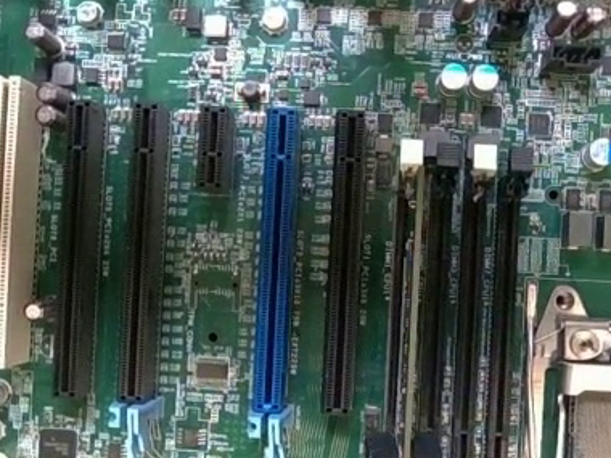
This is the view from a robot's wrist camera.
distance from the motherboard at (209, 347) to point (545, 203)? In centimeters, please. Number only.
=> 11.2
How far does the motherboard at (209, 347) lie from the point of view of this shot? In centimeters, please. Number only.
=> 19.6
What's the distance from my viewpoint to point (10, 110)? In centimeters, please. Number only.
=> 19.2
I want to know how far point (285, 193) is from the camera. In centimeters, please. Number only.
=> 18.8
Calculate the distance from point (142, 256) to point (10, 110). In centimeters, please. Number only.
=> 5.6
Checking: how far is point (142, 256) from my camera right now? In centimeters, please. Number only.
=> 19.1
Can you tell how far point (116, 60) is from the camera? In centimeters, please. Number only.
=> 20.6
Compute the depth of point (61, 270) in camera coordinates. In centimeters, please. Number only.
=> 19.3
